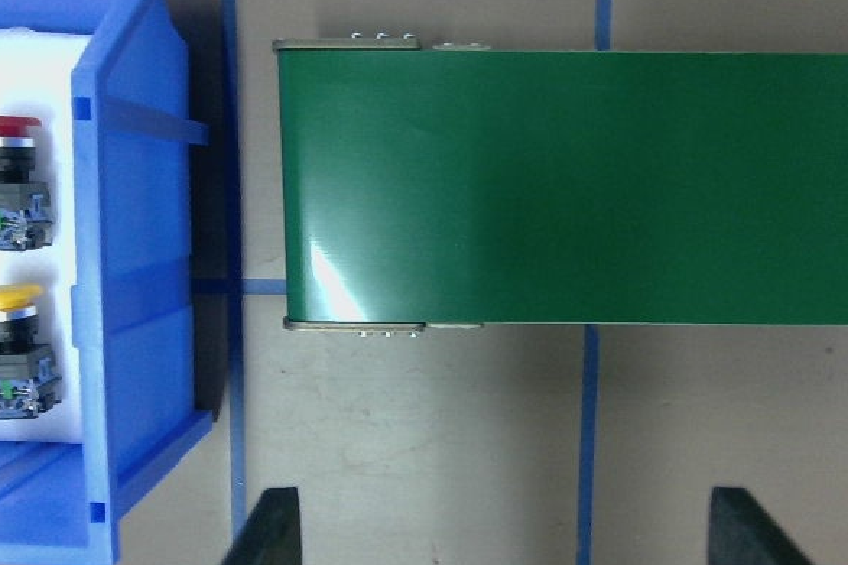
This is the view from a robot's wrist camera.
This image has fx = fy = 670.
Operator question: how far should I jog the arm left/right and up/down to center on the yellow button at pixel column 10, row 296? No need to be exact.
280mm to the left / 9mm up.
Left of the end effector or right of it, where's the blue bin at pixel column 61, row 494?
Left.
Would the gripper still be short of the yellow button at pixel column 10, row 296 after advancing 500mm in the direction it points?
No.
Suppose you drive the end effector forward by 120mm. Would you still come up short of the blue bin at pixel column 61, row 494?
Yes.
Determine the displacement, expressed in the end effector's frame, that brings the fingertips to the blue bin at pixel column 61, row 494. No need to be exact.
233mm to the left / 95mm down / 197mm forward.
